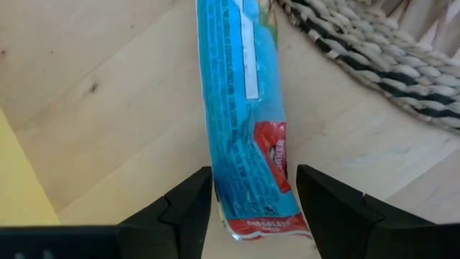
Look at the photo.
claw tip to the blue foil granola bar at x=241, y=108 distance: 0.033 m
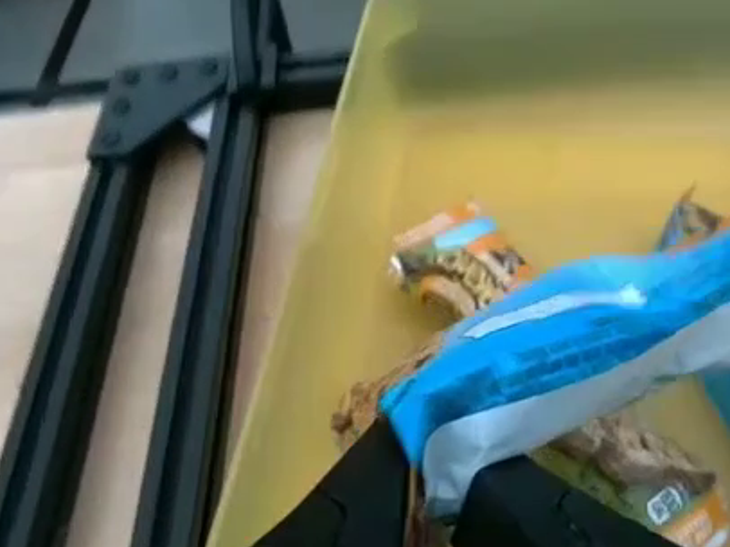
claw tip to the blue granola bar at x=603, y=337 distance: 0.037 m
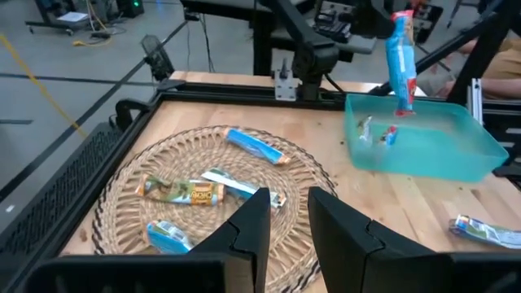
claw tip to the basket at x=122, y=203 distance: 0.376 m
